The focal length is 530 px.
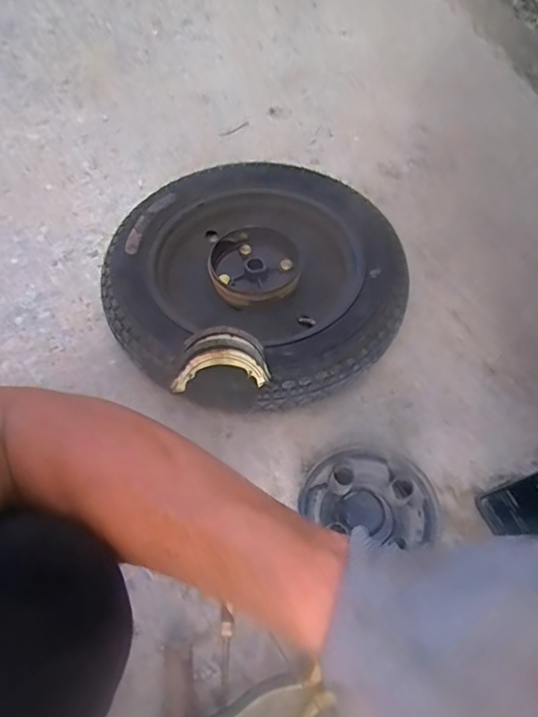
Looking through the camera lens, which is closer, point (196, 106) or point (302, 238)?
point (302, 238)

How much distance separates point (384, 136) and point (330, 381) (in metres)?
0.615

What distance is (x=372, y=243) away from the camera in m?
0.789

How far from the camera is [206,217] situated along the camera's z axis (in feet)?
2.763

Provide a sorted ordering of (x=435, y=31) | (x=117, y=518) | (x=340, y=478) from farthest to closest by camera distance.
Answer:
1. (x=435, y=31)
2. (x=340, y=478)
3. (x=117, y=518)

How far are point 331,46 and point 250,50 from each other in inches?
7.68

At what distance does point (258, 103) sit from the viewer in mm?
1096

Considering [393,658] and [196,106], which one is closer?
[393,658]

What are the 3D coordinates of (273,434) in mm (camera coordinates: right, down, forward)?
(5, 102, 701)

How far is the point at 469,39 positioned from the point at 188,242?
3.206 ft

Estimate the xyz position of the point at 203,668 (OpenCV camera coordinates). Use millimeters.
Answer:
(-69, 328, 555)

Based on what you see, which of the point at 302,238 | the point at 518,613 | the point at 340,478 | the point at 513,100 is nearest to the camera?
the point at 518,613

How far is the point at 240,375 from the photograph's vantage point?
24.94 inches

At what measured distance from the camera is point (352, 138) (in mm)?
1050

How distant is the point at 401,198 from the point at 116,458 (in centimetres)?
85.7

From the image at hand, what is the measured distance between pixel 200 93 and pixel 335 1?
0.566m

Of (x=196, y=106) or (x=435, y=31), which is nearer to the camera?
(x=196, y=106)

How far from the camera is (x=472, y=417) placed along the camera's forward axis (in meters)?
0.707

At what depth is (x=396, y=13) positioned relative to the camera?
1348 mm

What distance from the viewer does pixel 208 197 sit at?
85.7cm

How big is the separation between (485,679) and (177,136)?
1.060 m

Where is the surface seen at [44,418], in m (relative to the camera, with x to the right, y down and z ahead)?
(-0.123, 0.033, 0.288)

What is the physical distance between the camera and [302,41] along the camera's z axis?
124.1cm
